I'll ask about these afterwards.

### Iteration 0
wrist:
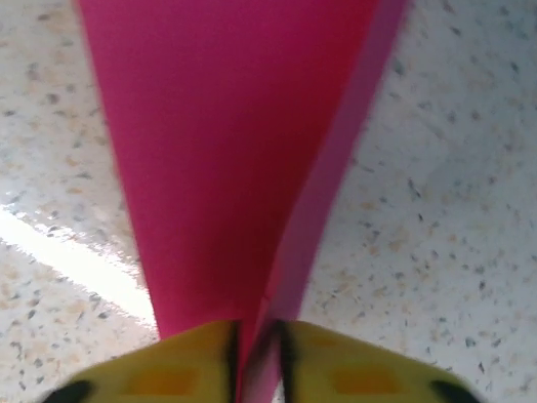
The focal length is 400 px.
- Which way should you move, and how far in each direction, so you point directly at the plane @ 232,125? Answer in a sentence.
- For the TCP to aim directly at the plane @ 232,125, the required in-plane correction is 7 mm left and 43 mm up.

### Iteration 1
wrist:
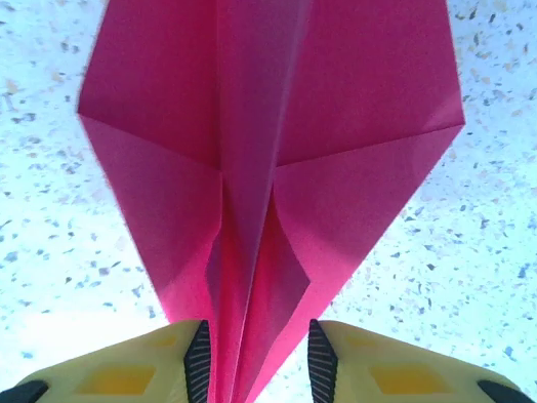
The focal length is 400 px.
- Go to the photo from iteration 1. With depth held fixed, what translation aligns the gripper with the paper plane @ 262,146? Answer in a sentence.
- For the TCP to aim directly at the paper plane @ 262,146, the required in-plane correction is 1 mm right and 42 mm up.
